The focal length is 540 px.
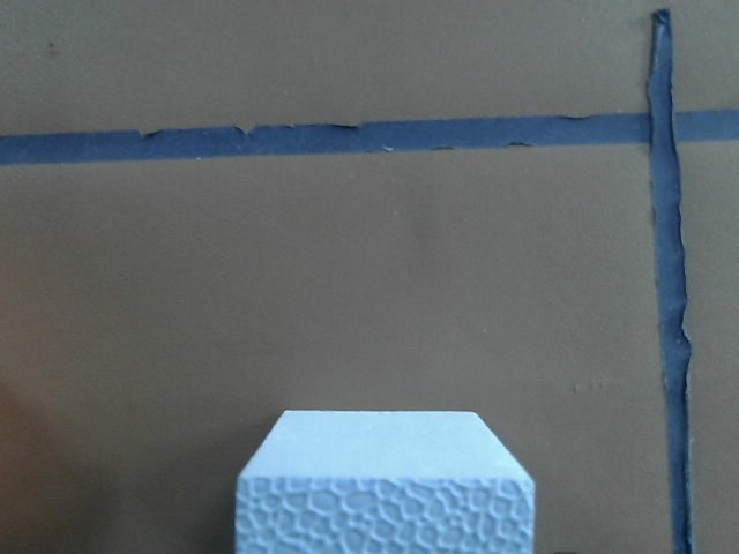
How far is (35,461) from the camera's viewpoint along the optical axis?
0.167m

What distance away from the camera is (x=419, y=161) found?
172mm

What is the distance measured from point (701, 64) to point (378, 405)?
152mm

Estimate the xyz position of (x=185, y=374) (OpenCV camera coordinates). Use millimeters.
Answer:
(-58, 30, 169)

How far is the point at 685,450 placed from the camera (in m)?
0.169

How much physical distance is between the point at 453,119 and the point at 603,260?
6.6 cm

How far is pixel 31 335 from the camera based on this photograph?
6.65 inches

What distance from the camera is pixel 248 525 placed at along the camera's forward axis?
0.105m

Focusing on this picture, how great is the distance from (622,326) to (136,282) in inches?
6.09

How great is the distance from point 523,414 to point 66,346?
0.145 meters

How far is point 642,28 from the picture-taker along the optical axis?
17.4 centimetres

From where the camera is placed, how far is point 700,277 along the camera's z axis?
6.74 inches

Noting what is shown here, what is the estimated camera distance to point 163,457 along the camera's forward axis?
0.168m

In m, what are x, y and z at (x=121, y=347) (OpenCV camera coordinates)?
(-0.078, 0.021, 0.169)

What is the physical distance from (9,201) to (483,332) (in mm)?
156

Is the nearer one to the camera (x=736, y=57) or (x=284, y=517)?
(x=284, y=517)

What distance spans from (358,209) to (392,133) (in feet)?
0.088

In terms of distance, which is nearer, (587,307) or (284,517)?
(284,517)

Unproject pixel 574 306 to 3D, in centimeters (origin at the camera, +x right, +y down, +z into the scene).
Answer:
(6.5, 0.8, 17.1)

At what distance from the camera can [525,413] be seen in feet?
0.555
